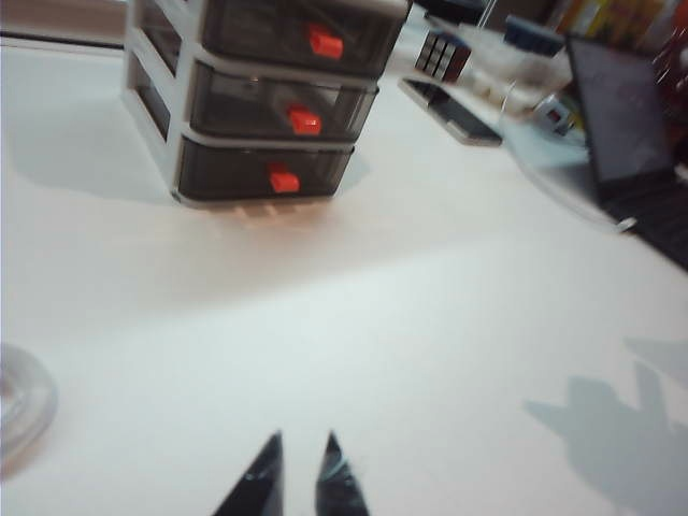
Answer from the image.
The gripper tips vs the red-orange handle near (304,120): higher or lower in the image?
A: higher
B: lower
B
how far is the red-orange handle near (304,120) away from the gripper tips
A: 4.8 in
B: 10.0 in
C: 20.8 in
B
